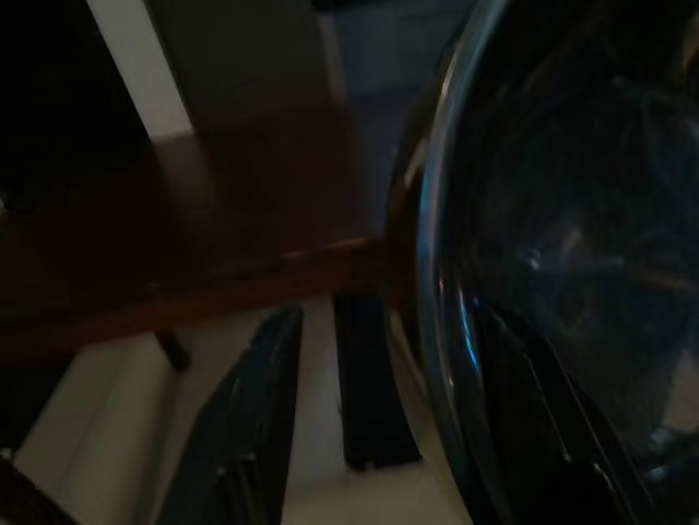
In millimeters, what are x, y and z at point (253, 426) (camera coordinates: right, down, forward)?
(-16, 26, 72)

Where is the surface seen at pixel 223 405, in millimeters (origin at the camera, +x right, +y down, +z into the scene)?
(-22, 24, 76)

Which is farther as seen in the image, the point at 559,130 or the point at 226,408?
the point at 559,130

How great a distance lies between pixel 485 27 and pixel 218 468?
88mm

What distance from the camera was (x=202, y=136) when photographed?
94.7 centimetres

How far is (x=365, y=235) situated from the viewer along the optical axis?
44.4 cm

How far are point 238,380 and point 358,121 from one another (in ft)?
2.708

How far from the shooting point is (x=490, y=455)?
8.2 centimetres

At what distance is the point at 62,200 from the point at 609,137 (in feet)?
3.107

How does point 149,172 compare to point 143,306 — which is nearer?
point 143,306

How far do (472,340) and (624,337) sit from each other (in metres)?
0.069

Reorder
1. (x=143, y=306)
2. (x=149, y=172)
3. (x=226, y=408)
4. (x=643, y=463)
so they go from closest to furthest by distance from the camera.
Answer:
(x=226, y=408), (x=643, y=463), (x=143, y=306), (x=149, y=172)

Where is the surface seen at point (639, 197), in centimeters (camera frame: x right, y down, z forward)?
(8.8, -2.0, 13.8)

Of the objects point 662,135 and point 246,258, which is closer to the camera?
point 662,135

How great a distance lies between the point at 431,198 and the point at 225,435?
54 millimetres

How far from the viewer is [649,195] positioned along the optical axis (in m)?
0.137

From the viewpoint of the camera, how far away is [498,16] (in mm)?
84

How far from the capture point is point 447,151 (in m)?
0.083

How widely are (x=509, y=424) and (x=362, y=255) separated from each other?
1.185 ft

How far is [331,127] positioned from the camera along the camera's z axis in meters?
0.859

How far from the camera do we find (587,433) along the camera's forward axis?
0.069 meters

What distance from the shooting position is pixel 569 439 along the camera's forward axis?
6.8cm

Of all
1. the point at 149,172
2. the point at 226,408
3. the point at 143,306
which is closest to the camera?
the point at 226,408
